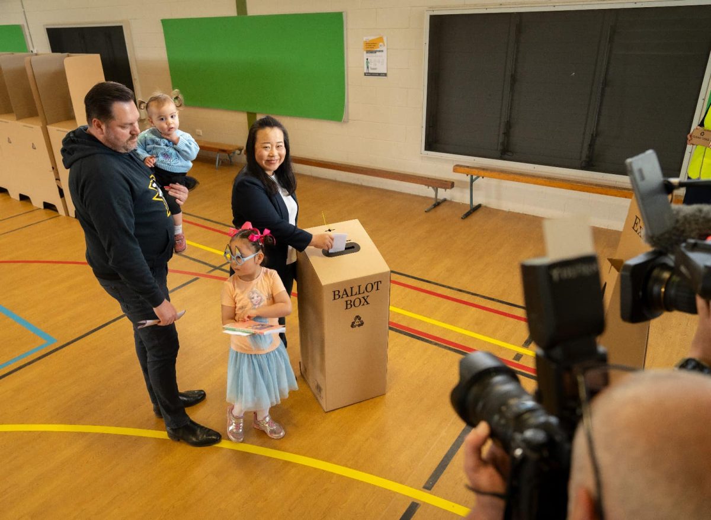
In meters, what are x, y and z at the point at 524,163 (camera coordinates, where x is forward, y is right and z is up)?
(5.13, 1.81, 1.04)

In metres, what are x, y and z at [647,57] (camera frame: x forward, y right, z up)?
(4.26, 2.61, 1.81)

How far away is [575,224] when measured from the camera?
665 millimetres

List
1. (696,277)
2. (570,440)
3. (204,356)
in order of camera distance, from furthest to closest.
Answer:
(204,356)
(696,277)
(570,440)

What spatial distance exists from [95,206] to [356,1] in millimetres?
4811

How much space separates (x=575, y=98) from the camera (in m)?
4.68

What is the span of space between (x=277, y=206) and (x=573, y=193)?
12.2 feet

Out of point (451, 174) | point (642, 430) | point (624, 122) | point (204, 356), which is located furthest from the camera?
point (451, 174)

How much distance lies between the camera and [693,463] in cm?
54

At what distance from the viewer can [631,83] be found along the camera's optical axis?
4.39m

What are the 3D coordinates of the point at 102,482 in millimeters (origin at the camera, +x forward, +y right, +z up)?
(2197, -1165, -1026)

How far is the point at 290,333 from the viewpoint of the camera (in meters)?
3.31

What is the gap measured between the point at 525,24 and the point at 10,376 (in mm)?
5156

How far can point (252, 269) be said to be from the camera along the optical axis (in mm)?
2168

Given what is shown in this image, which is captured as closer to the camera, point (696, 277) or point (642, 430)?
point (642, 430)

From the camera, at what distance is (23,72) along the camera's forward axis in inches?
216

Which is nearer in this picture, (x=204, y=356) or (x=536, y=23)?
(x=204, y=356)

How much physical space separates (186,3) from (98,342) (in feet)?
18.9

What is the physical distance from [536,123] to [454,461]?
3.87m

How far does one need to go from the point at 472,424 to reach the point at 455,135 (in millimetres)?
4970

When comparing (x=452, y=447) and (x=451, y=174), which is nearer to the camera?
(x=452, y=447)

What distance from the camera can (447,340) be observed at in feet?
10.4

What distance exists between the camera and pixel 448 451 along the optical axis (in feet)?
7.65
